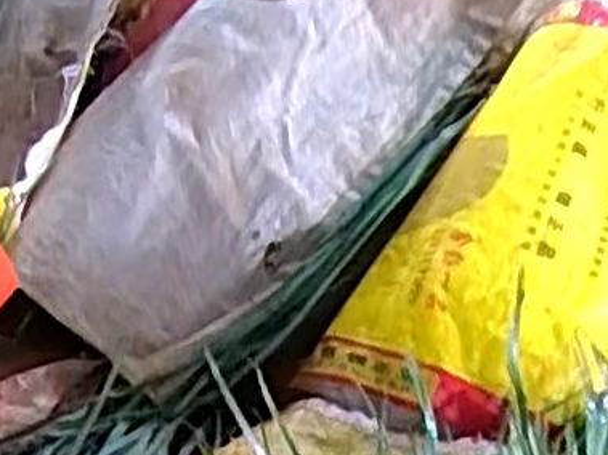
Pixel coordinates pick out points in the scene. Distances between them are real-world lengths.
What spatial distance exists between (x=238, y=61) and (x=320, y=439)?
35.5cm

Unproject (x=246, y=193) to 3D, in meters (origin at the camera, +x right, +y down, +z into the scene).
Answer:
(-0.045, -0.027, 0.829)

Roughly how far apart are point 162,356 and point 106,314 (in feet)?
0.188

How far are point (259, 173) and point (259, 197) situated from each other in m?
0.020

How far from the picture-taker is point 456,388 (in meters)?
0.751

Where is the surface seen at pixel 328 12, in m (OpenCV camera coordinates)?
(0.023, -0.205, 1.014)

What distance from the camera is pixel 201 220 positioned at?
82.8cm

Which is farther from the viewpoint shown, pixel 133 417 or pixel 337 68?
pixel 337 68

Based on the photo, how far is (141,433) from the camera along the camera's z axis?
721 mm

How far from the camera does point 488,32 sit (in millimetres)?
1018

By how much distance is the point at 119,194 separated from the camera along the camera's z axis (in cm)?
78.9

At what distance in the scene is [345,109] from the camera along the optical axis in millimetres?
931

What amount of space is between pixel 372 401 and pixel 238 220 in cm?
18.0

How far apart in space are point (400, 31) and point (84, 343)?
0.462 m

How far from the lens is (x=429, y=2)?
1052 mm

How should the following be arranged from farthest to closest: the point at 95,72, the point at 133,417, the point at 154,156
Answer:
the point at 95,72
the point at 154,156
the point at 133,417

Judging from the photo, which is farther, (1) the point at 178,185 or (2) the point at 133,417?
(1) the point at 178,185

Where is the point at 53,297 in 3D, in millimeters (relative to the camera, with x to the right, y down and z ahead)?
(-179, 50, 757)

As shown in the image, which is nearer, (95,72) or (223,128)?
(223,128)

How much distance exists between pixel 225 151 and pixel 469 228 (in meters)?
0.198

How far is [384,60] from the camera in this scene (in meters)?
1.025

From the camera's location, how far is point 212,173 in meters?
0.834

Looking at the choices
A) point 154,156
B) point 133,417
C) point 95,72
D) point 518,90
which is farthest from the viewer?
point 95,72
